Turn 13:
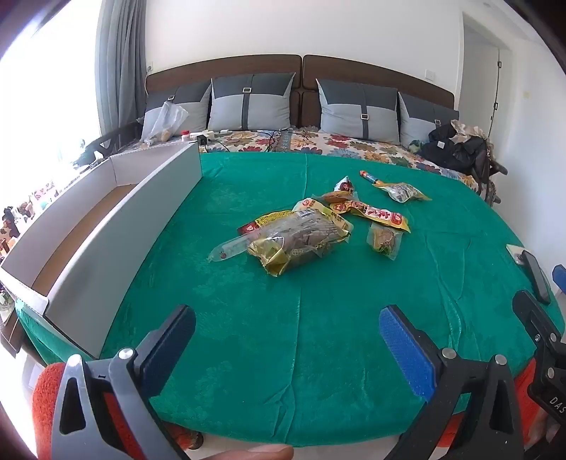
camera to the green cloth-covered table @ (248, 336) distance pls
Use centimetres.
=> 22.0cm
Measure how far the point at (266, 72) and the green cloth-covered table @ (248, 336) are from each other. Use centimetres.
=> 160.3cm
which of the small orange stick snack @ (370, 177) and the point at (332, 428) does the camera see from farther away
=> the small orange stick snack @ (370, 177)
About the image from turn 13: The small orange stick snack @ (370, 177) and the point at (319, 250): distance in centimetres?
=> 35.8cm
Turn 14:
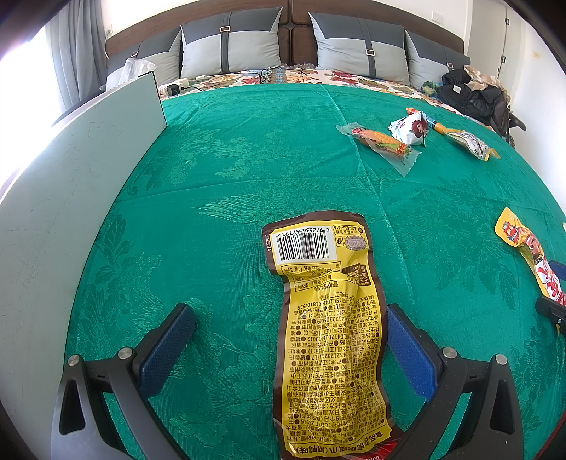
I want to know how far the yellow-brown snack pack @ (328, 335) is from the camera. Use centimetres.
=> 9.5cm
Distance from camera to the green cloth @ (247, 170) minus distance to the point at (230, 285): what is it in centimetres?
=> 6.5cm
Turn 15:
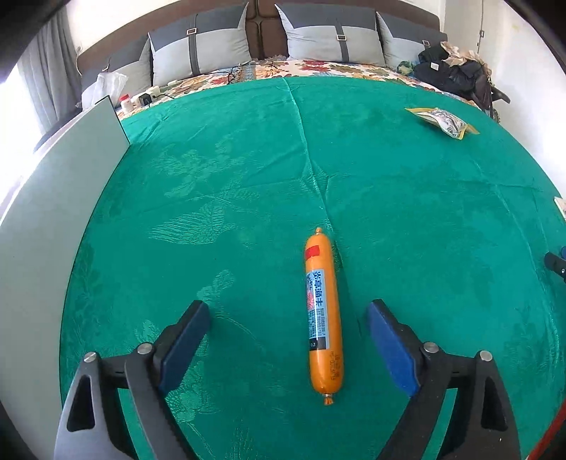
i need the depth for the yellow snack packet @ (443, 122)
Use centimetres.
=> 22.0cm
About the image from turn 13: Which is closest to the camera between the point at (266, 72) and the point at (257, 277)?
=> the point at (257, 277)
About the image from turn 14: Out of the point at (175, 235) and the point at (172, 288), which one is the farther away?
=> the point at (175, 235)
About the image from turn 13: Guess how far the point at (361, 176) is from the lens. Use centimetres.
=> 56.2cm
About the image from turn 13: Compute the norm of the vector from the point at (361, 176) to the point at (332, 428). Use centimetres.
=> 57.5cm
